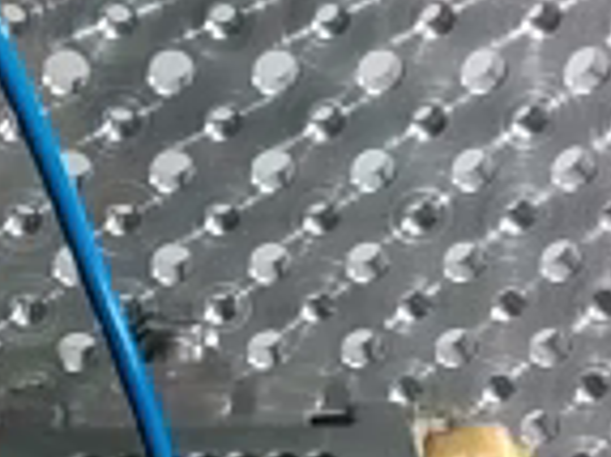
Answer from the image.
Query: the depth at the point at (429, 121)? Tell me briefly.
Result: About 10.1 inches from the camera.
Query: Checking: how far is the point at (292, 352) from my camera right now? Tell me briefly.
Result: Depth: 10.6 inches.
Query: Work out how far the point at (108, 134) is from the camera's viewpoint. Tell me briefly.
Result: It's 9.7 inches away.
